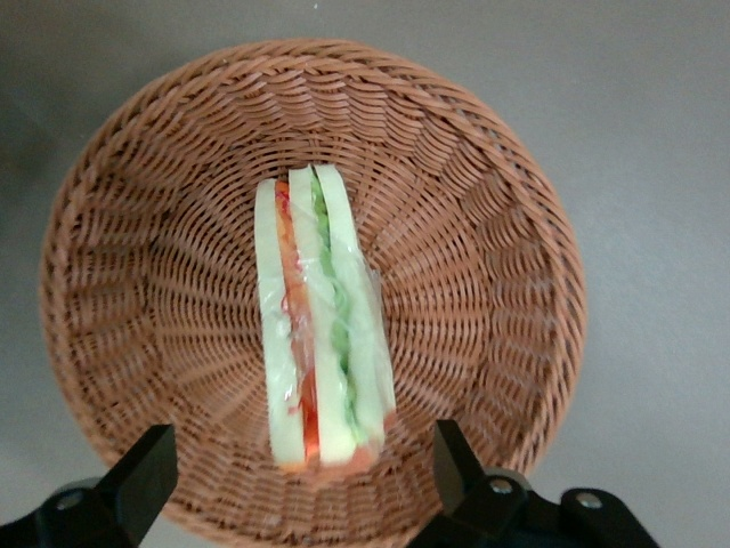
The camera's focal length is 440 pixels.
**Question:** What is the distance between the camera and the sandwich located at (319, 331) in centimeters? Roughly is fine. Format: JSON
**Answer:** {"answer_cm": 19}

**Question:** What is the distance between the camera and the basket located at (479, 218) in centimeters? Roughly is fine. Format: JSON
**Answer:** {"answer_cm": 25}

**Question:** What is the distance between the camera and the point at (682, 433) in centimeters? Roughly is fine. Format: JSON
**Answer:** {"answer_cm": 30}

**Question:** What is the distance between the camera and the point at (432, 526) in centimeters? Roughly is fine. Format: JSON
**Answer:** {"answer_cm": 9}

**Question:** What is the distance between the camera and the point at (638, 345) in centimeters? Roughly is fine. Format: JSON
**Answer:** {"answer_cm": 28}

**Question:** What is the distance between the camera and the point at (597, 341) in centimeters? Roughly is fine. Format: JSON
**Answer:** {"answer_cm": 29}

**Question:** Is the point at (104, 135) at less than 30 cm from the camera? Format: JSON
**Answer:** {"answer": true}

